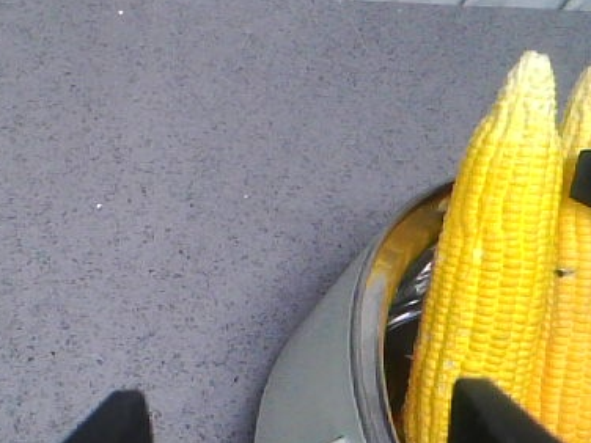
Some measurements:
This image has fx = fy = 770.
The camera is separated from pixel (299, 172) by 0.50 m.
Pixel (214, 117) is at a depth of 0.50 m.
The depth of pixel (132, 426) is 0.10 m.
